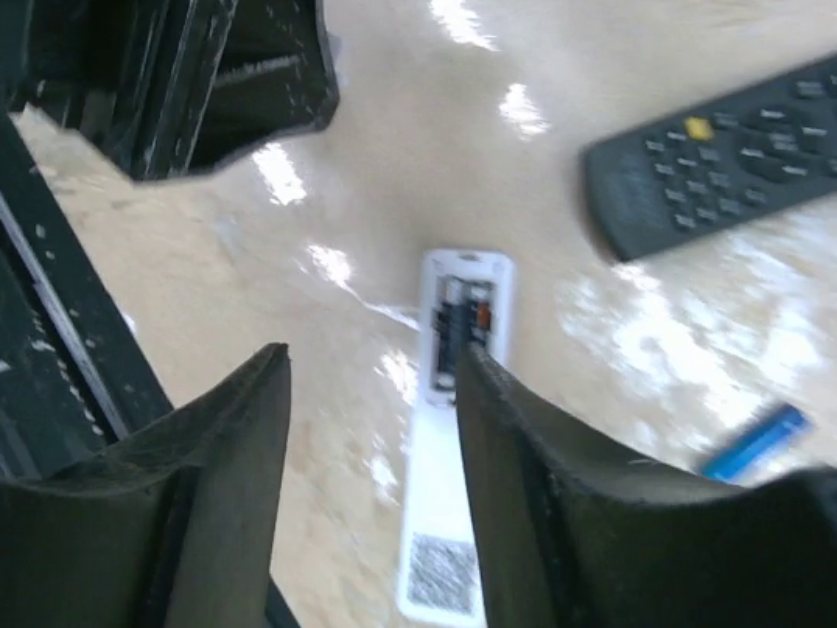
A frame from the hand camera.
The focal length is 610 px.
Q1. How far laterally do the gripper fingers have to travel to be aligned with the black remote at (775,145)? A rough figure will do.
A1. 14 cm to the right.

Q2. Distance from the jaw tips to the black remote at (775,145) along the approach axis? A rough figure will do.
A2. 9 cm.

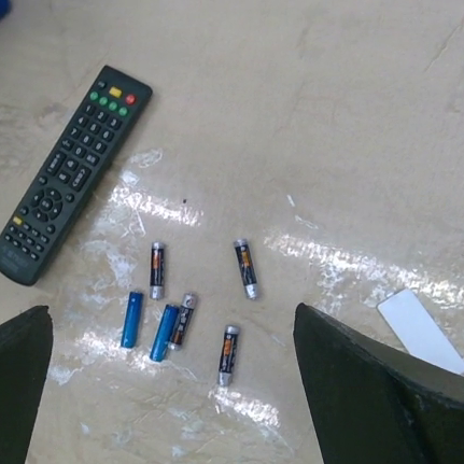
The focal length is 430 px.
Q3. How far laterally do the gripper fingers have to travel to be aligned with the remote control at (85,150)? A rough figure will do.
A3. 7 cm to the left.

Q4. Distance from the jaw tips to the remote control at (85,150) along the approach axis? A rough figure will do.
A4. 20 cm.

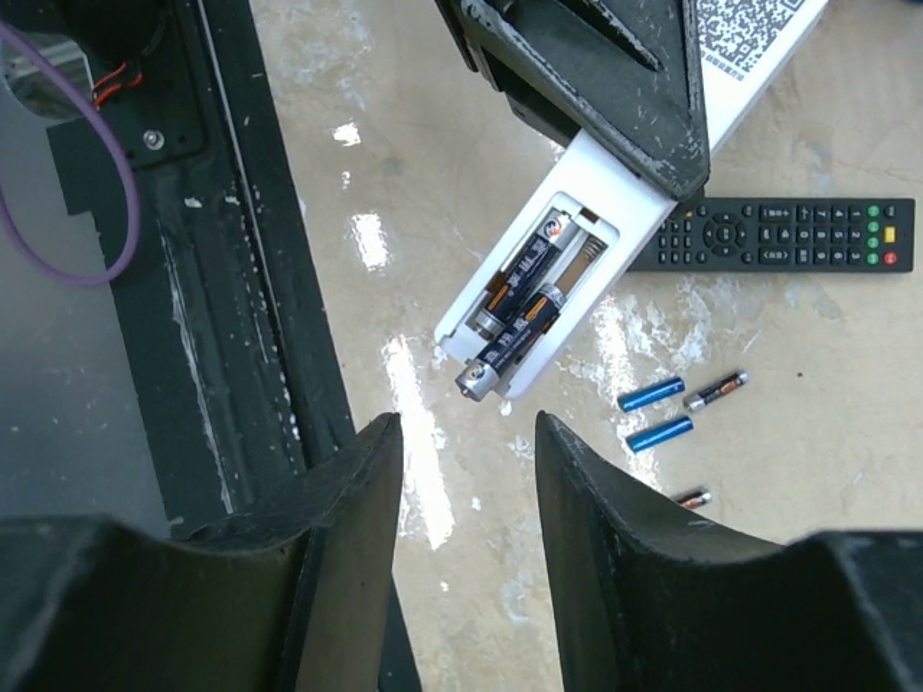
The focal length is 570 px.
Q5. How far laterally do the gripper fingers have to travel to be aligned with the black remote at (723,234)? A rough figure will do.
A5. 16 cm to the right.

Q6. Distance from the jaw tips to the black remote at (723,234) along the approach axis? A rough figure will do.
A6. 20 cm.

